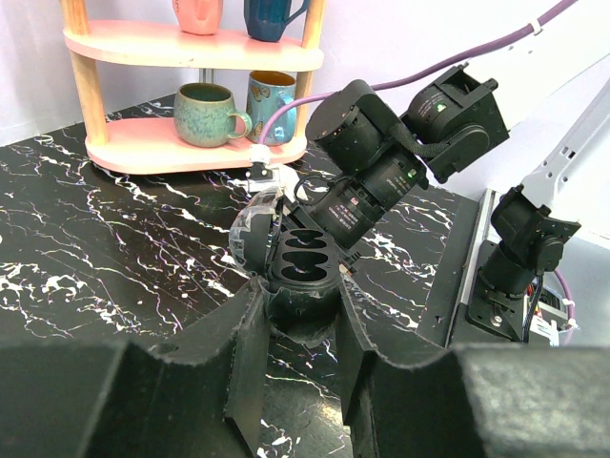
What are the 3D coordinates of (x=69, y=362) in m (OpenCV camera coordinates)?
(-0.021, 0.012, 0.033)

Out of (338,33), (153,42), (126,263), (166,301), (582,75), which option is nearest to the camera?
(166,301)

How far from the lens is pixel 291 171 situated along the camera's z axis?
0.398 metres

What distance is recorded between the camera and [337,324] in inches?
3.56

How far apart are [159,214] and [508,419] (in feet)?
1.845

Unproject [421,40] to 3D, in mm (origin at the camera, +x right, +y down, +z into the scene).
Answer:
(216, -360, 691)

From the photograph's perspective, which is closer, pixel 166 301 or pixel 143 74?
pixel 166 301

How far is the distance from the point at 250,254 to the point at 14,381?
0.083 meters

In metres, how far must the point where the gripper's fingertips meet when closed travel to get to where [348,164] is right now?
0.208

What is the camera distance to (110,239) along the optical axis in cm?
48.6

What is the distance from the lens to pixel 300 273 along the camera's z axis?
4.89 inches

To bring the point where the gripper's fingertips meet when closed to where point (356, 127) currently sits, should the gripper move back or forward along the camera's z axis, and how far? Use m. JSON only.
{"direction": "forward", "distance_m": 0.164}

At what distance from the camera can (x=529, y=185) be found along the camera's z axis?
44.4 cm

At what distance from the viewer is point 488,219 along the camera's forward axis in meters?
0.683

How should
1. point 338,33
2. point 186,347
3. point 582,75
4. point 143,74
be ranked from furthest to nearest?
1. point 143,74
2. point 338,33
3. point 582,75
4. point 186,347

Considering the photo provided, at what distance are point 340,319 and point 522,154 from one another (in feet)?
2.567

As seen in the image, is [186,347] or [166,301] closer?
[186,347]

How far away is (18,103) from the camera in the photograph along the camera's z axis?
1.977ft

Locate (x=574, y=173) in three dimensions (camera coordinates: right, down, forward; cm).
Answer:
(29.0, -6.4, 39.8)

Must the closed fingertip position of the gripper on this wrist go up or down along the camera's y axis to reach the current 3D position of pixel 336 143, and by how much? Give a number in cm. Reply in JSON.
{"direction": "up", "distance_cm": 9.5}

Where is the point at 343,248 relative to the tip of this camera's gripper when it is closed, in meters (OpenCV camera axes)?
(0.039, -0.003, 0.221)

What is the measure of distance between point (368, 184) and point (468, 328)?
25.1cm

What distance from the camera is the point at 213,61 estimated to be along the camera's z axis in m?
0.535

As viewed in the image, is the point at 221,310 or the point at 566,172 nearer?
the point at 221,310

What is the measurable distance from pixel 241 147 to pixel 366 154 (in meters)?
0.400

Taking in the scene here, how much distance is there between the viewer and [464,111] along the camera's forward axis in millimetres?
310

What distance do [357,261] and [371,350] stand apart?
0.469 metres
